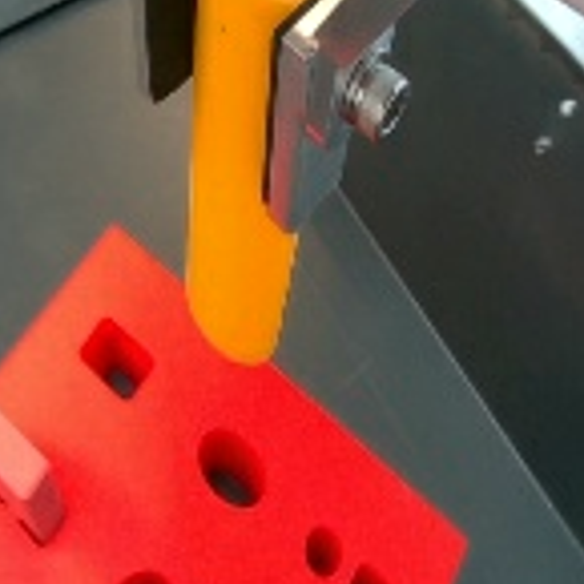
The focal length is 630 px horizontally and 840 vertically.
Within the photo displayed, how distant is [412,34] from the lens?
15.32 inches

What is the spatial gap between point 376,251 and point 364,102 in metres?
0.33

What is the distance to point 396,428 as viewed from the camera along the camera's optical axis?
39.7 cm

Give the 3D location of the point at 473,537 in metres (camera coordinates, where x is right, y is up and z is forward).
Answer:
(0.101, -0.104, 0.379)

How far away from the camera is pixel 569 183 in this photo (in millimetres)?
343

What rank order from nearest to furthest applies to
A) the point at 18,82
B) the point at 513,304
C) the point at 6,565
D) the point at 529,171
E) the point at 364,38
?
the point at 364,38, the point at 6,565, the point at 529,171, the point at 513,304, the point at 18,82

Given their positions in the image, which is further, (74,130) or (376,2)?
(74,130)

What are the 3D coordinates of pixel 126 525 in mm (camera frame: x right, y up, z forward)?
(-79, -84, 299)

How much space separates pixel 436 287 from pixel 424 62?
0.351 ft

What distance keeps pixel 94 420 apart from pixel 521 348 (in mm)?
244

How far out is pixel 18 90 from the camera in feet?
1.48

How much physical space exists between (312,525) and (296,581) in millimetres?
22

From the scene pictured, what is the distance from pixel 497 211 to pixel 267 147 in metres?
0.26

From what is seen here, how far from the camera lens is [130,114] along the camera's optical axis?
0.46 m

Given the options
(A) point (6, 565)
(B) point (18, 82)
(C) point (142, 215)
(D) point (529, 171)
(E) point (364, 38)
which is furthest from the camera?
(B) point (18, 82)

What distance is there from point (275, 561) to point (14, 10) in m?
0.38

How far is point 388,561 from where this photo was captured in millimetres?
315

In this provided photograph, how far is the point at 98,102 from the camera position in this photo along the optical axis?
459mm

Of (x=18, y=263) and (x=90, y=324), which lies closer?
(x=90, y=324)

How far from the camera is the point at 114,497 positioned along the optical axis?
303 mm

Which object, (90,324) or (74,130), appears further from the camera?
(74,130)

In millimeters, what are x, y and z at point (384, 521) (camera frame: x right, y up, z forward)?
(44, -84, 323)

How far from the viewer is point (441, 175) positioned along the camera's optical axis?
39.7cm
